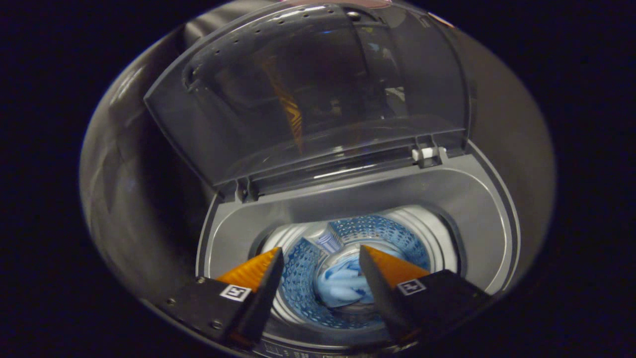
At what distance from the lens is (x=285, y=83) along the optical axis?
0.117 m

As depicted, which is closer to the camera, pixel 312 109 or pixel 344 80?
pixel 344 80

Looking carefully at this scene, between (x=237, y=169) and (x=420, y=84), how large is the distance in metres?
0.255

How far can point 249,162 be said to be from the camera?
0.201 metres

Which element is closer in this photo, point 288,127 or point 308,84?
point 308,84

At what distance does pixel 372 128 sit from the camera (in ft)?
0.529

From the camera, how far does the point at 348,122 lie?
15.7 cm

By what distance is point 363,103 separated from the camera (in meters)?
0.137

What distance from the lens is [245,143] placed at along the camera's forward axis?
6.84 inches

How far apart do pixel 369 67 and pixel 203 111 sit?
17.7cm

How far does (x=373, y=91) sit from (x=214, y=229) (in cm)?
28.3

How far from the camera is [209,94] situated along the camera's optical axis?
0.363 feet

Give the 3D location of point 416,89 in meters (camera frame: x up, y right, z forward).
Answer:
(0.108, 0.092, 0.112)

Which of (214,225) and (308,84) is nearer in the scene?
(308,84)

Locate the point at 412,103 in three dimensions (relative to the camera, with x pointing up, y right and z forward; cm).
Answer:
(9.6, 9.2, 12.7)

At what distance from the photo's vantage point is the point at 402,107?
13.4 centimetres

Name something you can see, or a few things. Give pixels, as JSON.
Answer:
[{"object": "raised transparent lid", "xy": [318, 94]}]

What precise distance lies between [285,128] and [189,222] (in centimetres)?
27.9
